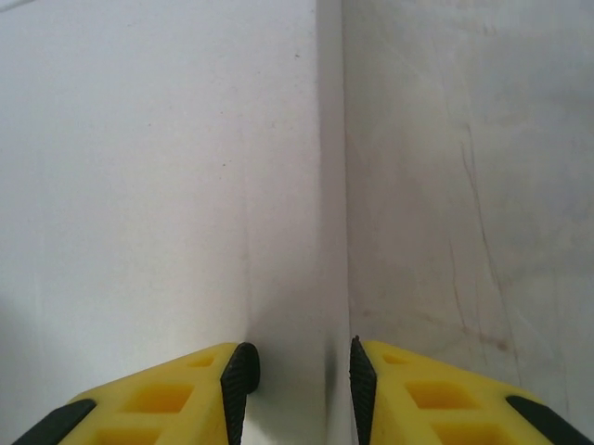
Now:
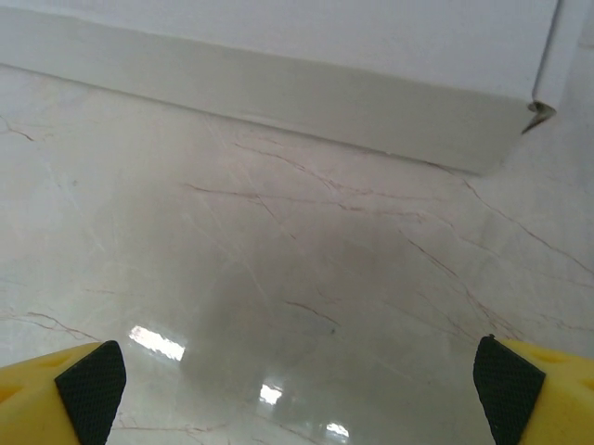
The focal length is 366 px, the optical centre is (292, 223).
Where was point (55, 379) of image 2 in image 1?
on the gripper
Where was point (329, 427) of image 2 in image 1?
out of view
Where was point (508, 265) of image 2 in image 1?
out of view
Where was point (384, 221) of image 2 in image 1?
out of view
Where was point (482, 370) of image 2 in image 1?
on the gripper
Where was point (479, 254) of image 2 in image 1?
out of view
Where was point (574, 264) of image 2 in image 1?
out of view
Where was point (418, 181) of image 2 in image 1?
out of view
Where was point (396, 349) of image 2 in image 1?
out of view
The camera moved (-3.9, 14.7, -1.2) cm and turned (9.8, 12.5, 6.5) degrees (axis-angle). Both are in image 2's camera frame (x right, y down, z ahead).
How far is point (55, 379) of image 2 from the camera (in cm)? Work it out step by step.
Match in image 1: it moves with the camera, so can't triangulate
Depth ≈ 7.0 cm
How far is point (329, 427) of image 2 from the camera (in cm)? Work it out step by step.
Match in image 1: out of view, so can't triangulate
Depth ≈ 11.2 cm
